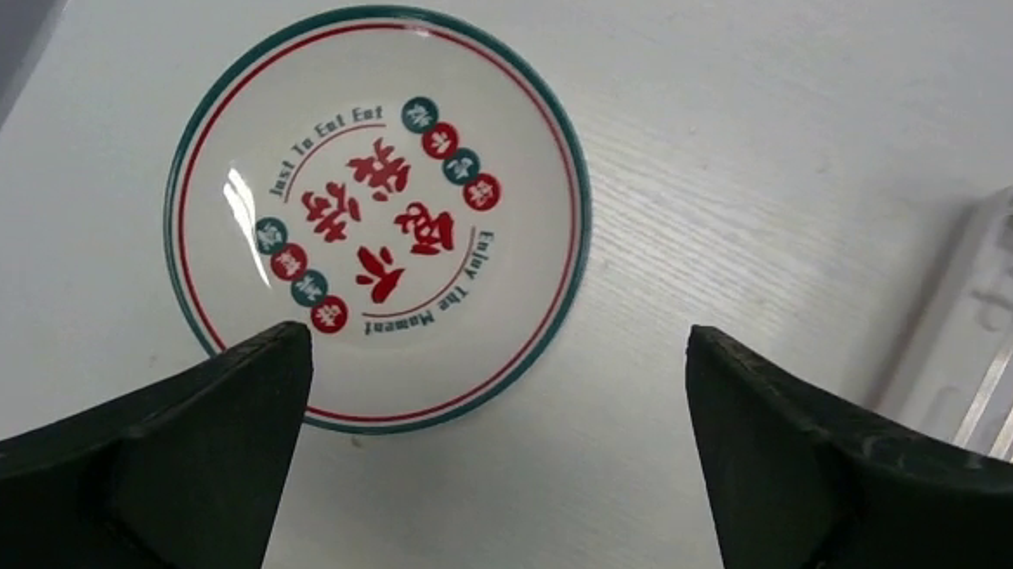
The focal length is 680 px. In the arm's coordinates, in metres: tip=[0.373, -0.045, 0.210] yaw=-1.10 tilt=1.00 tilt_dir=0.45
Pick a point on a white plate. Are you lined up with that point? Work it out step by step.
White plate: at (380, 186)
Spot straight below the gripper: (501, 342)
Offset right in the picture ≈ -0.062 m
Offset up in the picture ≈ 0.079 m
Picture right, in the arm's axes = (cos(yaw), sin(yaw)) = (cos(-1.10), sin(-1.10)) = (0.454, -0.891)
Picture up, in the arm's axes = (-sin(yaw), cos(yaw)) = (0.891, 0.454)
Move = offset right × picture right + offset up × picture up = -0.062 × (0.454, -0.891) + 0.079 × (0.891, 0.454) = (0.042, 0.091) m
Goal = tip + move = (0.373, -0.045) + (0.042, 0.091) = (0.415, 0.046) m
Length of the move = √(0.042² + 0.091²) = 0.100 m
Lined up (within 0.02 m)? 0.100 ≥ 0.02, so no
